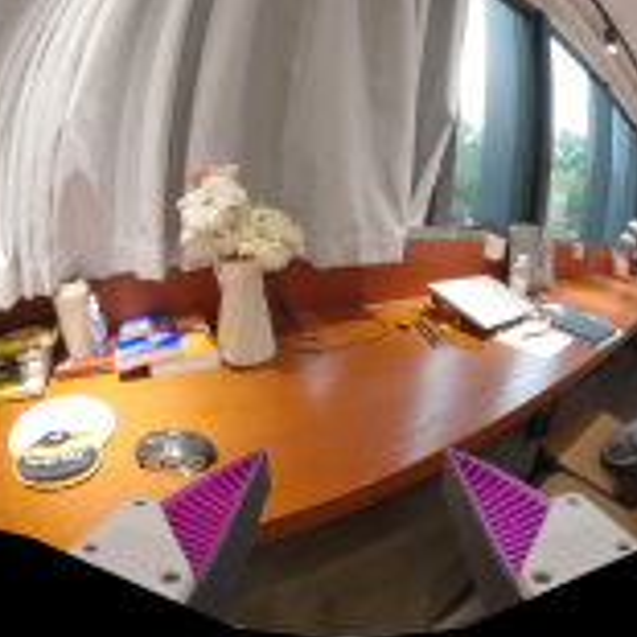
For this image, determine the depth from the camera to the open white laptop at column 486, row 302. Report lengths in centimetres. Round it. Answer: Close to 101 centimeters.
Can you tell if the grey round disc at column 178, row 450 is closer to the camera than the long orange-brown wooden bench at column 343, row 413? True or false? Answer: true
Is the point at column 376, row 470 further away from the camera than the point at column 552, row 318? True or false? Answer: false
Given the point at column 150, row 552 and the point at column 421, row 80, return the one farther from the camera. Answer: The farther one is the point at column 421, row 80.
